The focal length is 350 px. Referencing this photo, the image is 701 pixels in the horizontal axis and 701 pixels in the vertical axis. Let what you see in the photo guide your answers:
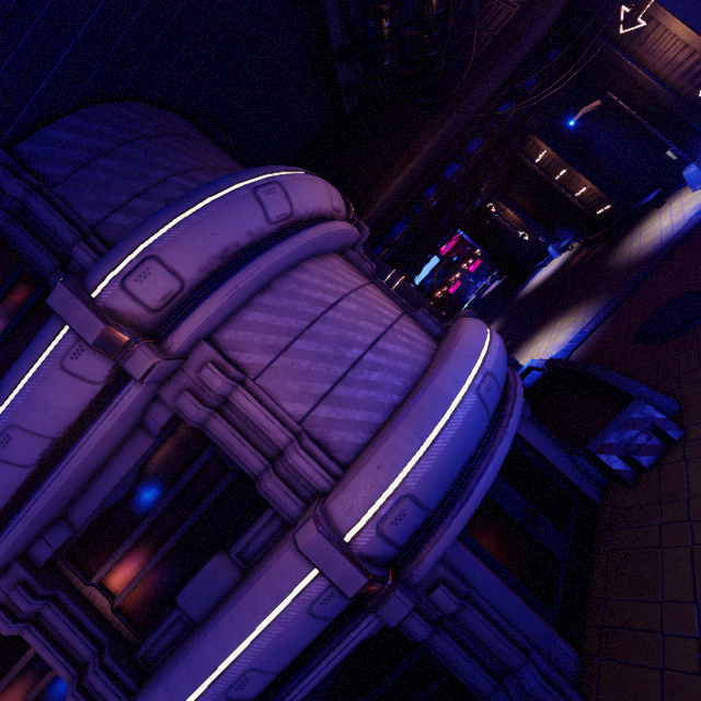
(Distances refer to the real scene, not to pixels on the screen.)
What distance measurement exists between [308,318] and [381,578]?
3.94m

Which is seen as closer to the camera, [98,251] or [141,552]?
[98,251]

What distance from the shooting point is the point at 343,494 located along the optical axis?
467cm

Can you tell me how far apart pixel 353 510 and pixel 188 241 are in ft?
14.1

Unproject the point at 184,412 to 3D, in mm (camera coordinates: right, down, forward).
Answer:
(-2550, 951, 5387)

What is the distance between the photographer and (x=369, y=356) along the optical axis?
19.7 feet

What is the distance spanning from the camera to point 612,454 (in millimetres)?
7195

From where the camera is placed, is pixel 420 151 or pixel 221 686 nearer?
pixel 221 686

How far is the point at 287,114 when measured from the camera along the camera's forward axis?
11.1 metres

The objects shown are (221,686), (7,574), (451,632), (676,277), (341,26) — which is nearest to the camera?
(221,686)

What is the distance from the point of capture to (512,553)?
604cm

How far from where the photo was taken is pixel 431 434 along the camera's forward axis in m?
4.83

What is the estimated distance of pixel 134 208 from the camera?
593 centimetres

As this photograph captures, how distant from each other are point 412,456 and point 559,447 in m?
4.80

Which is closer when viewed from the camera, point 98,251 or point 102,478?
point 98,251

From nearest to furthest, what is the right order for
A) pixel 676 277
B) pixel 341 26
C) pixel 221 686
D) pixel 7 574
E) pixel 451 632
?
pixel 221 686 → pixel 451 632 → pixel 7 574 → pixel 341 26 → pixel 676 277

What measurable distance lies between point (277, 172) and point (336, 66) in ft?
23.5

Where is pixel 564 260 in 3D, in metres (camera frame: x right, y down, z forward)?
(15.64, -6.60, 25.59)

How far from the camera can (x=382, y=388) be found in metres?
5.86

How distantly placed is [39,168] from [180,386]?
175 inches

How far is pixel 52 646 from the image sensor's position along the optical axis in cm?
595

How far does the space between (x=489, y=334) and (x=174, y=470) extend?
20.4 feet

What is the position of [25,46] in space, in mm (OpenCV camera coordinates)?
(-4984, -4665, 5379)
